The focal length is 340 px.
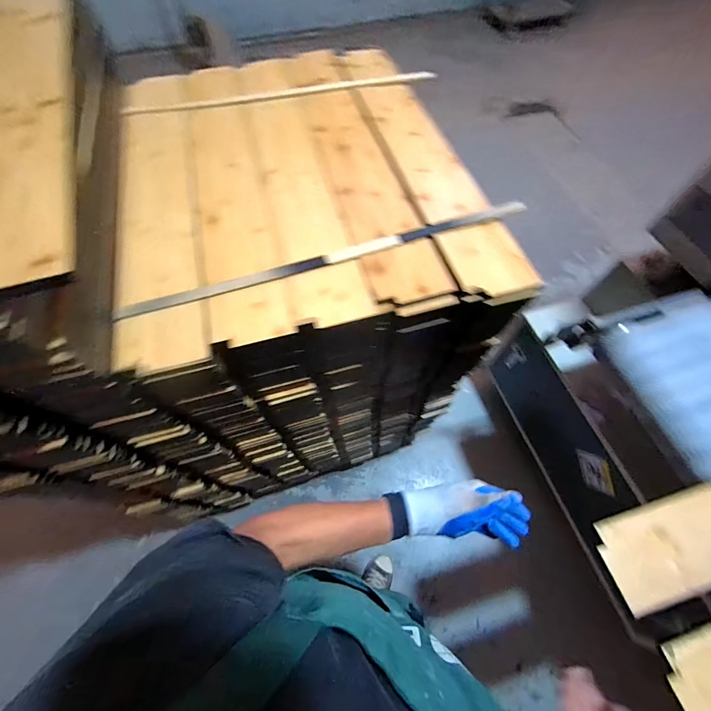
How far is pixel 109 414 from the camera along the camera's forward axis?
46.5cm

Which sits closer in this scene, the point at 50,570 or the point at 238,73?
the point at 238,73

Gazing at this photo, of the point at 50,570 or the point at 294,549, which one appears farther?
the point at 50,570

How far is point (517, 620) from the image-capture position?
1206 millimetres

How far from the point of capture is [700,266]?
0.844 meters

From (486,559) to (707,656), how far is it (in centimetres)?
85.7

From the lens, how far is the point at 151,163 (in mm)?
596

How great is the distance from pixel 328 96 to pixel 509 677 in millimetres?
1838

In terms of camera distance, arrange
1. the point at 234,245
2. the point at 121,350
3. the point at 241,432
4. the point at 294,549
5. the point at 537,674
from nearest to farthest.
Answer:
the point at 294,549 → the point at 121,350 → the point at 234,245 → the point at 241,432 → the point at 537,674

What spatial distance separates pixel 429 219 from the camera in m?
0.530

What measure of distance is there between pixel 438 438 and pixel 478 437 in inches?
9.00

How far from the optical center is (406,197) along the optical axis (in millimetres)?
553

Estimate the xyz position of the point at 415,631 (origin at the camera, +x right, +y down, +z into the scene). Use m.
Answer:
(0.062, 0.284, 0.346)

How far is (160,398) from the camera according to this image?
0.487m

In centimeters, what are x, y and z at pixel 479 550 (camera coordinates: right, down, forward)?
(46.2, 72.6, 125.0)

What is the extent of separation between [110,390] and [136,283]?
165 mm

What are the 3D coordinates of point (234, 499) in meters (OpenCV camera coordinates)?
(-0.422, 0.504, 1.174)

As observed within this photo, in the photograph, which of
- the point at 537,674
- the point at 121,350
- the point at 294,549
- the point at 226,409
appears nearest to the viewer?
the point at 294,549

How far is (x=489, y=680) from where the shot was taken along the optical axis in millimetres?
1214

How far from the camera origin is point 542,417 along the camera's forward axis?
126.8 centimetres

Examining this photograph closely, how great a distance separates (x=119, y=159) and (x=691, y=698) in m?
1.182

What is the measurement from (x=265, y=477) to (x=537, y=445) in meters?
1.042

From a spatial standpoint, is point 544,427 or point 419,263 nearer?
point 419,263
